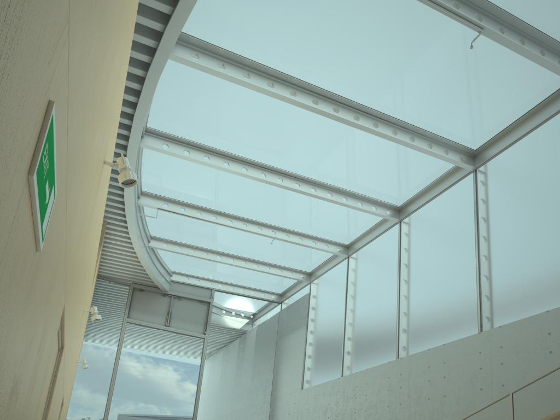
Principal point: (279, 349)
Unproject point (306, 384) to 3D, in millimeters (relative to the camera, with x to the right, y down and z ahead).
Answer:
(595, 787, 10422)

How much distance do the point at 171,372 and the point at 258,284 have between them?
3.22 meters

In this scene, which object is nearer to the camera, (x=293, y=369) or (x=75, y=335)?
(x=75, y=335)

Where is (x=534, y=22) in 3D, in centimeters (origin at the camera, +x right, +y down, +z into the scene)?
(259, -333, 474)

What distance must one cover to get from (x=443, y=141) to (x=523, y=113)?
1.00 meters

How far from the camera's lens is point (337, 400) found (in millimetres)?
8964

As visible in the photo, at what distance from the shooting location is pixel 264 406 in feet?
39.2

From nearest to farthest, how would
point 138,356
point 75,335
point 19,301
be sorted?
point 19,301 < point 75,335 < point 138,356

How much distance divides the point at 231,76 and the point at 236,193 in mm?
2804

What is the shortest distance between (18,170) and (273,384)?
37.7 ft

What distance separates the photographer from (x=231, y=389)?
38.3ft

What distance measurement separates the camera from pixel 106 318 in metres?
10.8

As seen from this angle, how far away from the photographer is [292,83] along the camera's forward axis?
5.62 meters

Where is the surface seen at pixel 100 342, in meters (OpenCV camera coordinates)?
(-4.10, -0.16, 10.62)

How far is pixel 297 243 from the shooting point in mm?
9334

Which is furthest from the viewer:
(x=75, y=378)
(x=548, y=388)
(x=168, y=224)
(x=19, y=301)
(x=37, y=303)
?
(x=75, y=378)

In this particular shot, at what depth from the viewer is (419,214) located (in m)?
7.81

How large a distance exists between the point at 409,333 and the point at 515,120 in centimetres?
321

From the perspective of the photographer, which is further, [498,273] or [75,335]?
[498,273]

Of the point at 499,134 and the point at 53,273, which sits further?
the point at 499,134

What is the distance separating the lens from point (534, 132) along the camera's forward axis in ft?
19.4

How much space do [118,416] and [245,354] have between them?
3.45 meters

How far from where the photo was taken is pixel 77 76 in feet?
3.43
